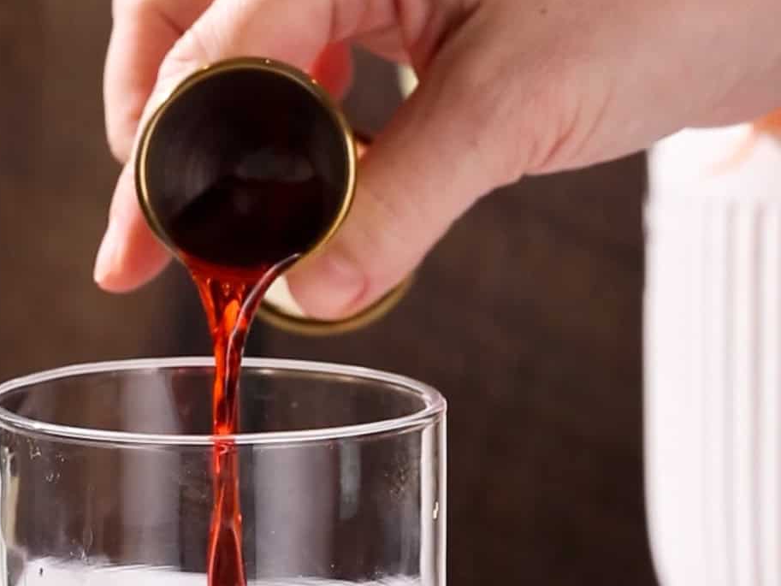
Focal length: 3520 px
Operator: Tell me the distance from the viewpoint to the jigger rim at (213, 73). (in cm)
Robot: 69.3
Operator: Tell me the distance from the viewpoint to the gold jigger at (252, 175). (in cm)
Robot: 71.1
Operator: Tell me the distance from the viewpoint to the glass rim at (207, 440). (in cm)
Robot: 65.1
